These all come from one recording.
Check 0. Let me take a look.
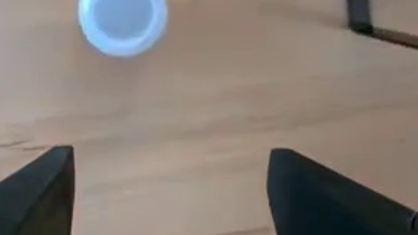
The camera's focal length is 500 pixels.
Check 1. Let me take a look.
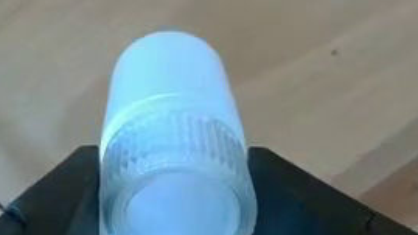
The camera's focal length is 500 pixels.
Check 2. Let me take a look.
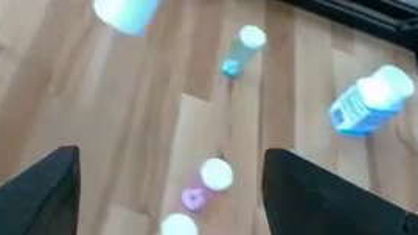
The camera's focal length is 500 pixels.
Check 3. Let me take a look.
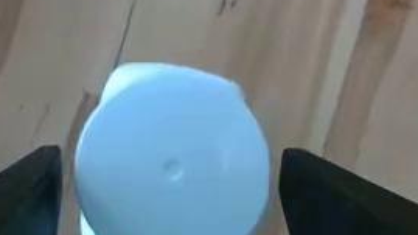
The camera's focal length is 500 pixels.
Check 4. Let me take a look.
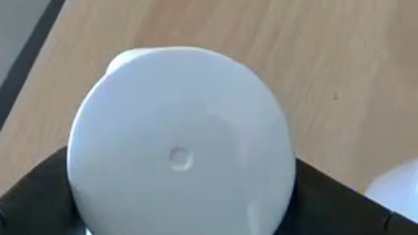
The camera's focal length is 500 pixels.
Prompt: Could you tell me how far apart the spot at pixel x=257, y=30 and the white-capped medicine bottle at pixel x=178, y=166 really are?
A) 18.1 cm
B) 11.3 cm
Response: B

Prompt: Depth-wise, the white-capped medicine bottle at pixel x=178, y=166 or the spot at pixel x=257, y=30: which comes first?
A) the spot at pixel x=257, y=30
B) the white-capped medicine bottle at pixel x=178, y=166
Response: B

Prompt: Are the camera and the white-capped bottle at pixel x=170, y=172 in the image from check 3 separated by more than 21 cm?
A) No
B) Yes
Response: A

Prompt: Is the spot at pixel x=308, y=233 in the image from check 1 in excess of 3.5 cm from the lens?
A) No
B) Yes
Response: B

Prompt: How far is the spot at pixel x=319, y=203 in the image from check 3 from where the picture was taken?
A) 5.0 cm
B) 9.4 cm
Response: B

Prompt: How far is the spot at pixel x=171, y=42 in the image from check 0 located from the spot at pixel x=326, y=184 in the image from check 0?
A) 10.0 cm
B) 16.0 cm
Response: B

